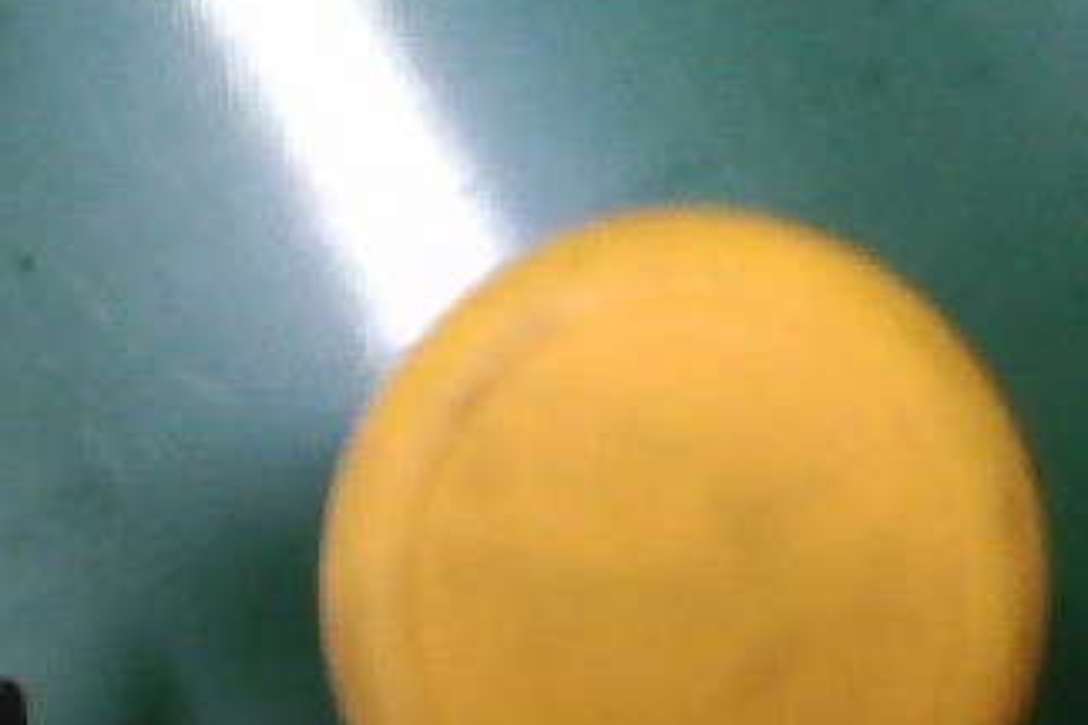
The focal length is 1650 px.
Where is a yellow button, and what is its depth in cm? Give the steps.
Location: (686, 548)
Opposite edges: (324, 589), (1042, 589)
Size in the image = 1042 - 324 = 718 px
Actual size: about 4.6 cm
Distance = focal length * actual size / size in the image = 1650 * 4.6 / 718 = 10.6 cm
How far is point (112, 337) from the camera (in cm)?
16.0
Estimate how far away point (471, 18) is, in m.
0.163
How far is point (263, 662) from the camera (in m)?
0.157
